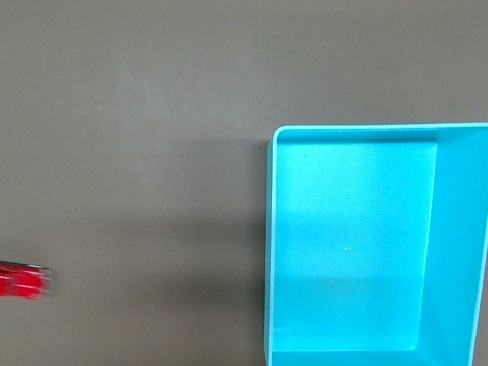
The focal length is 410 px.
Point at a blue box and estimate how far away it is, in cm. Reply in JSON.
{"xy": [380, 209], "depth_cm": 53.6}
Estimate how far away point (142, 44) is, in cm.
50.2
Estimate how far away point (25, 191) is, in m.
0.543
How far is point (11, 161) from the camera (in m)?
0.535
